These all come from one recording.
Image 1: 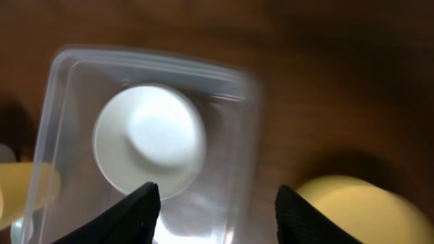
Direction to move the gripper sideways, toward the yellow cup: left.
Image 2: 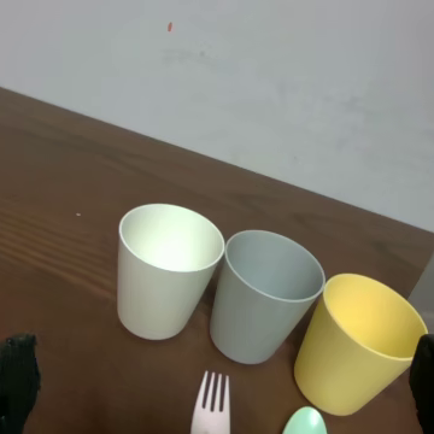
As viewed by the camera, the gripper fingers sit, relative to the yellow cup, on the left.
